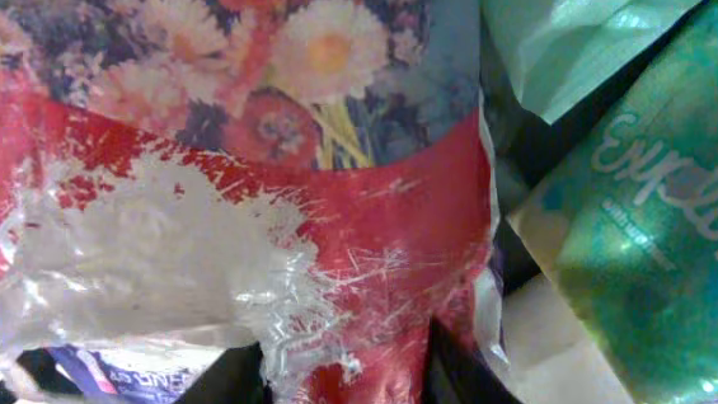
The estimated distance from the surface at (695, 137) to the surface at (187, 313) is 9.4 cm.
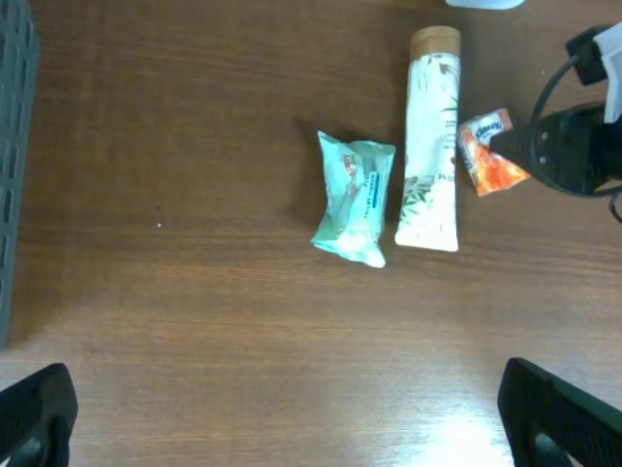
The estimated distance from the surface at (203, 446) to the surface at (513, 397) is 38.7 cm.
